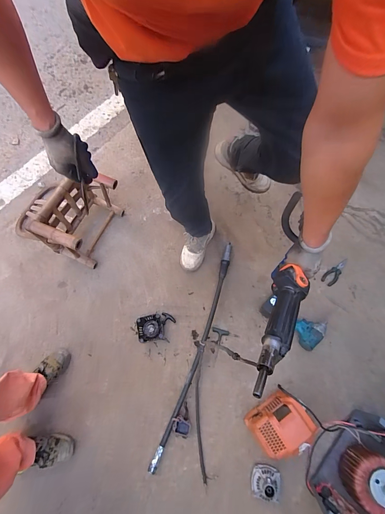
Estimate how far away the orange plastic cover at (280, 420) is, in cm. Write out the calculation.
Edge pixels: (260, 403), (298, 453)
Real size across the line of sight ≈ 21.3 cm
Apparent size = √((298 - 260)² + (453 - 403)²) = 63 px
Focal length ≈ 250 px
Distance from the camera = focal length · real size / apparent size = 250 · 21.3 / 63 = 84.5 cm
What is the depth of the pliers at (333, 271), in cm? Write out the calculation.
Edge pixels: (323, 282), (346, 259)
Real size across the line of sight ≈ 14.3 cm
Apparent size = √((346 - 323)² + (282 - 259)²) = 33 px
Distance from the camera = focal length · real size / apparent size = 250 · 14.3 / 33 = 108.3 cm
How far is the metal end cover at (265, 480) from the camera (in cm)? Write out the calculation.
Edge pixels: (266, 463), (266, 501)
Real size across the line of sight ≈ 12.0 cm
Apparent size = 501 - 463 = 38 px
Distance from the camera = focal length · real size / apparent size = 250 · 12.0 / 38 = 78.9 cm
